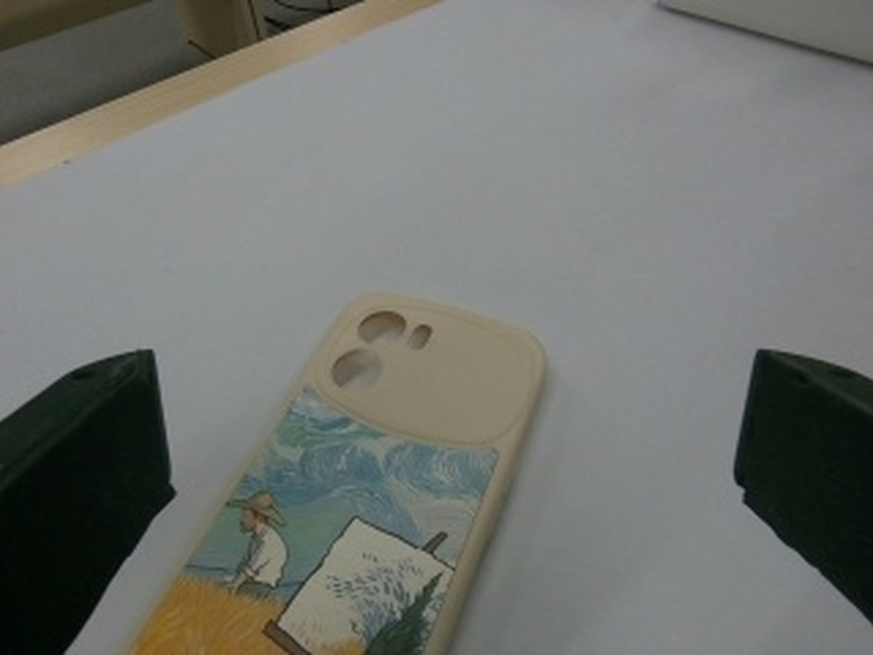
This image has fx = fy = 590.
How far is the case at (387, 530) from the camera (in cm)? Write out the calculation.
Physical size ≈ 8.3 cm
Opposite edges: (256, 447), (471, 583)
Size in the image = √((471 - 256)² + (583 - 447)²) = 254 px
Depth = focal length · physical size / size in the image = 590 · 8.3 / 254 = 19.3 cm
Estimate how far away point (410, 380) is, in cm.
22.1
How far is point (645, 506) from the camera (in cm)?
18.3
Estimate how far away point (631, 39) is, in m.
0.399
